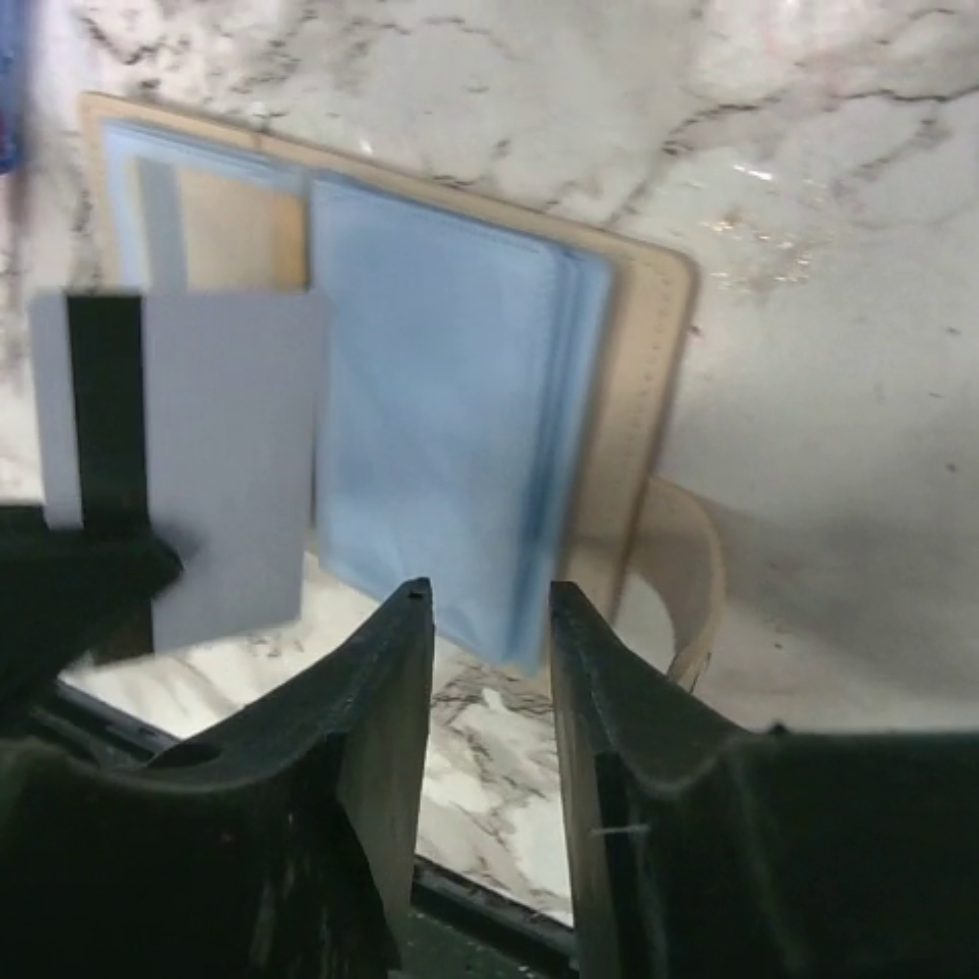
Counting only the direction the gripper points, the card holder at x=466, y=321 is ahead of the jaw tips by four centimetres.
